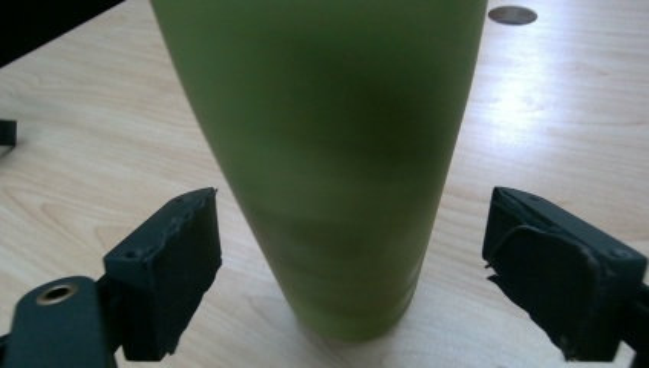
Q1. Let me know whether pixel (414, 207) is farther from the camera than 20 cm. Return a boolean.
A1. False

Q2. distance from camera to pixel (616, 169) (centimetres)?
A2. 21.8 cm, roughly.

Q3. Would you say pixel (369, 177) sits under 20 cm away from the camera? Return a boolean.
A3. True

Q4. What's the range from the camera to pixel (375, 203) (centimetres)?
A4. That's 8.4 cm.

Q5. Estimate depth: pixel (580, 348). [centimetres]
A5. About 6.6 cm.

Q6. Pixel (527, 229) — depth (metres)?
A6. It's about 0.075 m away.

